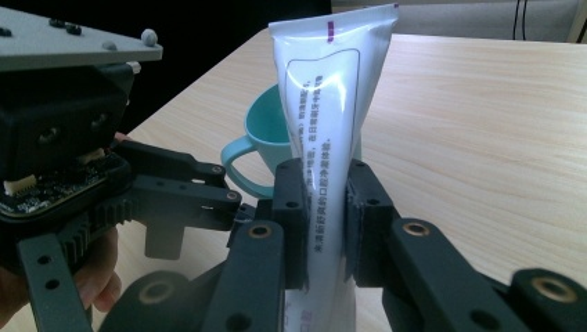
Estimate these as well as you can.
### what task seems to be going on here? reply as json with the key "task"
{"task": "gripping a white tube near a cup"}

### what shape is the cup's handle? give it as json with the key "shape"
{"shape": "curved loop"}

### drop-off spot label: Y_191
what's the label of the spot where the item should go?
Y_191

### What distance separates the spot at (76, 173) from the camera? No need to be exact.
In camera coordinates, the spot at (76, 173) has a depth of 12 centimetres.

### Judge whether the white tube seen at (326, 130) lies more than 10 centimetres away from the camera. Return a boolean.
false

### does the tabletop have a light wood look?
yes, it does

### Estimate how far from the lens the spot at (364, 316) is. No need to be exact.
In camera coordinates, the spot at (364, 316) has a depth of 21 centimetres.

